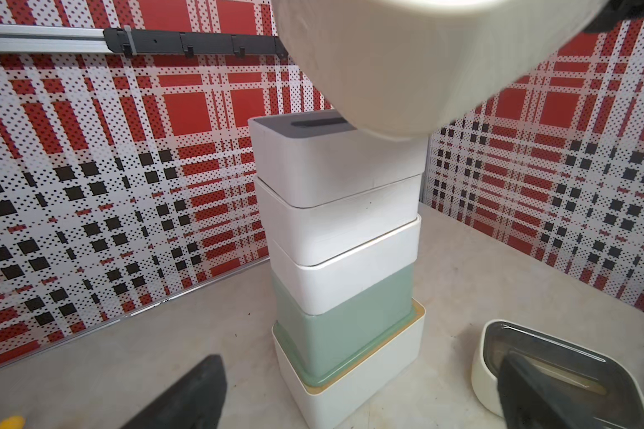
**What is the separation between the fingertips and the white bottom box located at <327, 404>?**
12.4 in.

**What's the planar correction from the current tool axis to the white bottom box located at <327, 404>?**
Left: 1.6 in / down: 10.8 in.

